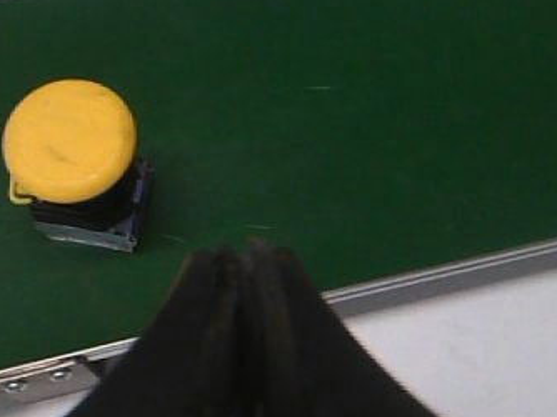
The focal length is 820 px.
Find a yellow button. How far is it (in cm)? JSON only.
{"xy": [72, 129], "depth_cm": 24.8}
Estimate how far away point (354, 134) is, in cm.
31.4
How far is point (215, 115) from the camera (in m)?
0.32
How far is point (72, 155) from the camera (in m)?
0.24
